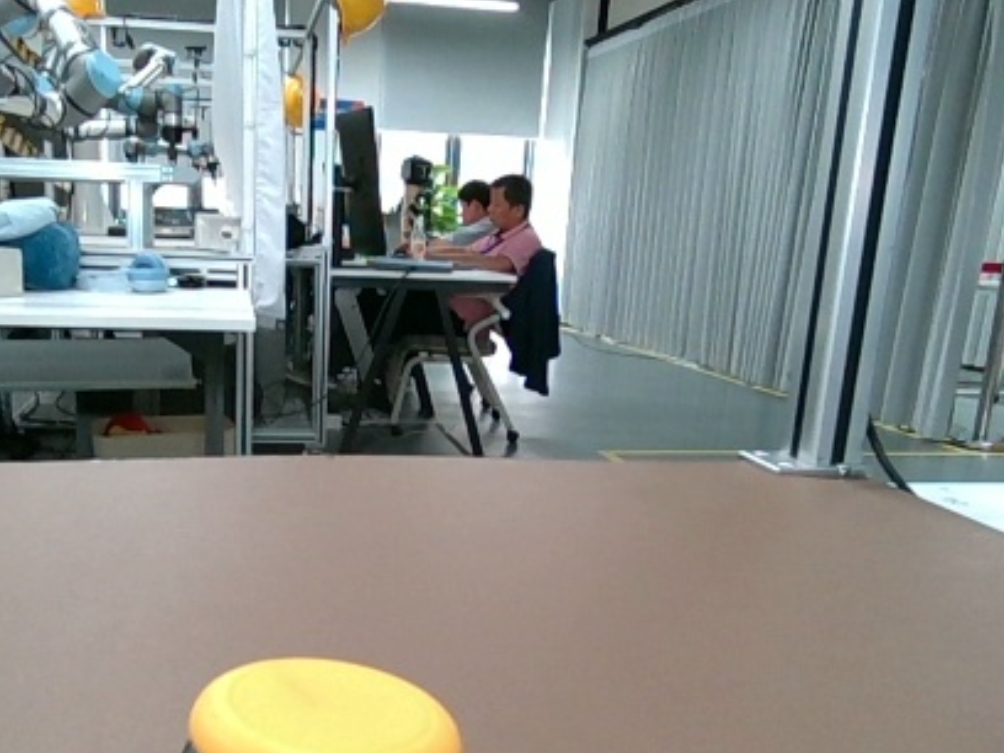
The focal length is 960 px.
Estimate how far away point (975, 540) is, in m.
0.51
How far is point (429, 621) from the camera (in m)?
0.38
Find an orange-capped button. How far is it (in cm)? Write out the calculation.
Pixel: (330, 744)
Edge pixels: (194, 733), (462, 751)
Apparent span = sqrt((462 - 194)**2 + (751 - 733)**2) = 269 px
Real span ~ 3.7 cm
Depth = focal length * real span / apparent span = 960 * 3.7 / 269 = 13.2 cm
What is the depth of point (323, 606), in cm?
38.4
